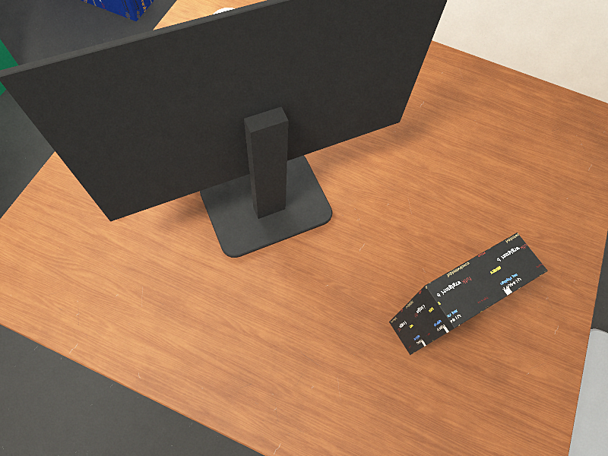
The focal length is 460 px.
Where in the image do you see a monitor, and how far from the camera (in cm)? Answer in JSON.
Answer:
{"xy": [229, 108], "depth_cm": 59.7}

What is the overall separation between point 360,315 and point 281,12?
20.07 inches

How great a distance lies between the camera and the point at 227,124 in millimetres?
624

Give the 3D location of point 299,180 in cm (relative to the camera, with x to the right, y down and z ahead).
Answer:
(-1.0, -9.2, 90.1)

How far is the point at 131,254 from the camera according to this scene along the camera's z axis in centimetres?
83.2

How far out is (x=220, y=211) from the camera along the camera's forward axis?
86.5 centimetres

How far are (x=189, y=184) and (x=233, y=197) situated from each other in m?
0.170

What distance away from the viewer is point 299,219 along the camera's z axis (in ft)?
2.843

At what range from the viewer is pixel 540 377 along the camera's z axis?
0.781m

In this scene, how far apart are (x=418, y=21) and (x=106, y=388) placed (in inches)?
59.08

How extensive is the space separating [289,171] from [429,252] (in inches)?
12.17

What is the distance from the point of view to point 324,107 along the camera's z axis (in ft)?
2.245

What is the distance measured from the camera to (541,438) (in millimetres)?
741

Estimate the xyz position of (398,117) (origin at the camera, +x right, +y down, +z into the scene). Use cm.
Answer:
(16.4, -19.2, 80.2)

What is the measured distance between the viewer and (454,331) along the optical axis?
2.640 ft

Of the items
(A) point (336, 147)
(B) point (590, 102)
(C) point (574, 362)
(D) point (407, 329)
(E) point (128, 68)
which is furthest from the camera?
(B) point (590, 102)

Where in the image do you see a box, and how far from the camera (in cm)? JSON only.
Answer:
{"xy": [466, 292], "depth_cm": 60.6}

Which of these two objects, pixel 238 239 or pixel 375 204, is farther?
pixel 375 204

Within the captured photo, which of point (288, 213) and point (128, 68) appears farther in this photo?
point (288, 213)
